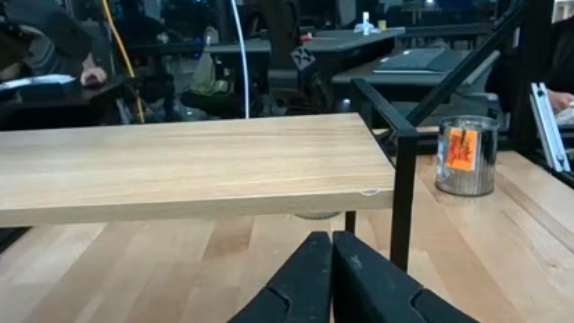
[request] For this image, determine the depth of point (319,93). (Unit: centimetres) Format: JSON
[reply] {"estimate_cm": 72.1}
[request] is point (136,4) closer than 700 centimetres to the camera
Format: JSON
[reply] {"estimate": true}
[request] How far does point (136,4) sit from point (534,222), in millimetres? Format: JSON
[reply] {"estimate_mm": 3199}
